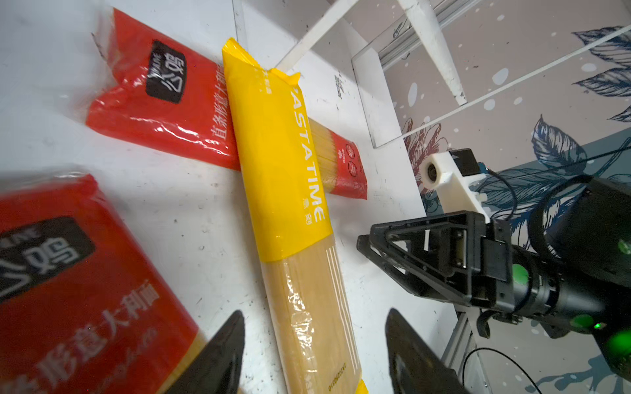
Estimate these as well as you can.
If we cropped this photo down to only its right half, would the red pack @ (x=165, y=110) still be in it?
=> no
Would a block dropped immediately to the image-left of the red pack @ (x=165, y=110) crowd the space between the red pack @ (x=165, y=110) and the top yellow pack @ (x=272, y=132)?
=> no
